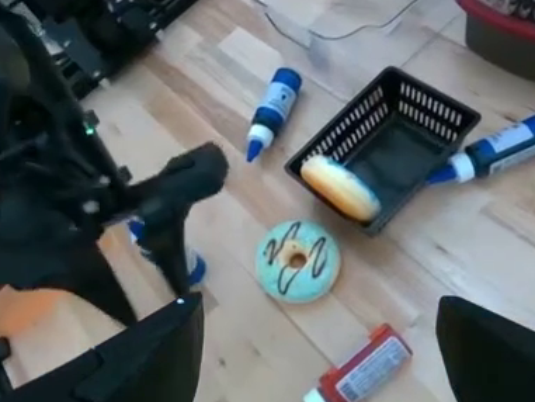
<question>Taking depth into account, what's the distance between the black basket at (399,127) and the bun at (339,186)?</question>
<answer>about 144 mm</answer>
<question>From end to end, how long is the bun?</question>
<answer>about 81 mm</answer>
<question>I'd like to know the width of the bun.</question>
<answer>about 35 mm</answer>
